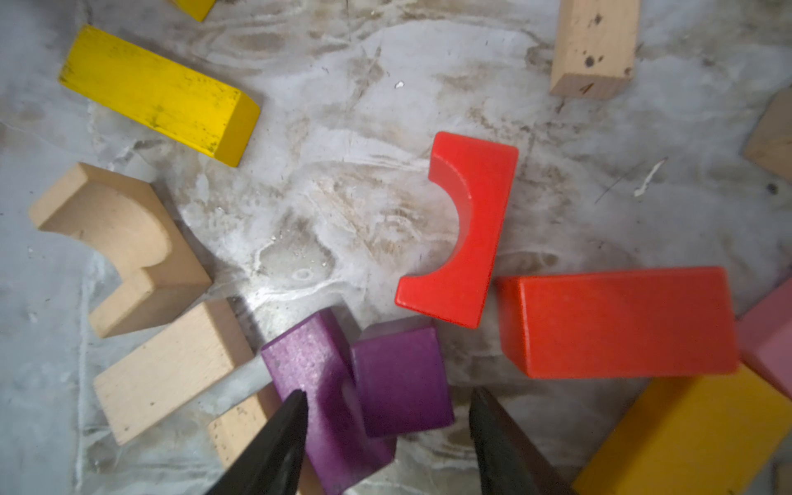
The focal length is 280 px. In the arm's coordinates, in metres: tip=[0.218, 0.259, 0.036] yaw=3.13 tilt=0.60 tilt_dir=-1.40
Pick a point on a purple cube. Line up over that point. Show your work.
Purple cube: pixel (397, 358)
Spot straight below the gripper: (392, 403)
Offset right in the image ≈ 0.003 m
Offset up in the image ≈ 0.016 m
Image right, in the arm's axes = (cos(yaw), sin(yaw)) = (cos(3.13), sin(3.13)) = (-1.000, 0.012)
Image up, in the arm's axes = (-sin(yaw), cos(yaw)) = (-0.012, -1.000)
Move = offset right × image right + offset up × image up = 0.003 × (-1.000, 0.012) + 0.016 × (-0.012, -1.000) = (-0.003, -0.016) m
Target = tip + move = (0.218, 0.259) + (-0.003, -0.016) = (0.215, 0.243) m
Length of the move = √((-0.003)² + (-0.016)²) = 0.016 m
Lined up already (within 0.02 m)? 0.016 < 0.02, so yes
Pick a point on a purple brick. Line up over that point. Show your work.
Purple brick: pixel (306, 358)
Spot straight below the gripper: (392, 403)
Offset right in the image ≈ -0.034 m
Offset up in the image ≈ 0.011 m
Image right, in the arm's axes = (cos(yaw), sin(yaw)) = (cos(3.13), sin(3.13)) = (-1.000, 0.012)
Image up, in the arm's axes = (-sin(yaw), cos(yaw)) = (-0.012, -1.000)
Move = offset right × image right + offset up × image up = -0.034 × (-1.000, 0.012) + 0.011 × (-0.012, -1.000) = (0.034, -0.011) m
Target = tip + move = (0.218, 0.259) + (0.034, -0.011) = (0.252, 0.248) m
Length of the move = √(0.034² + (-0.011)²) = 0.036 m
Lined up already (within 0.02 m)? 0.036 ≥ 0.02, so no
